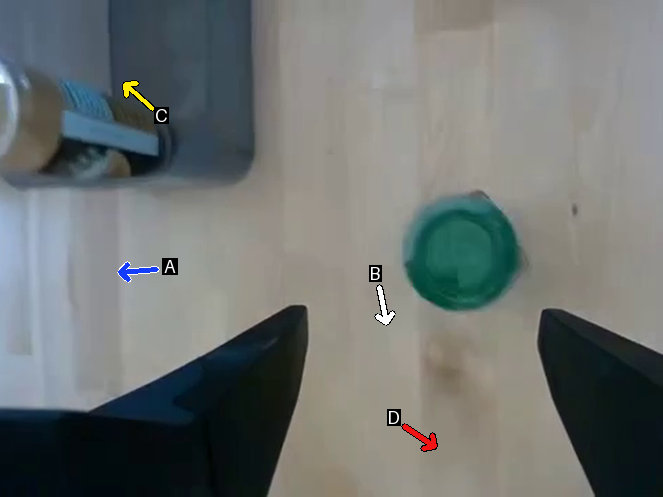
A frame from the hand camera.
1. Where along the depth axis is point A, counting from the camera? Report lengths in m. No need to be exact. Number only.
0.35
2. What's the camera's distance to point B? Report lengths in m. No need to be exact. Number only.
0.28
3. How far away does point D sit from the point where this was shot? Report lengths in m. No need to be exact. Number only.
0.27
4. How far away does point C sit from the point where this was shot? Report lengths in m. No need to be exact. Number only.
0.34
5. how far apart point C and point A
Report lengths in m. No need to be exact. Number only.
0.14
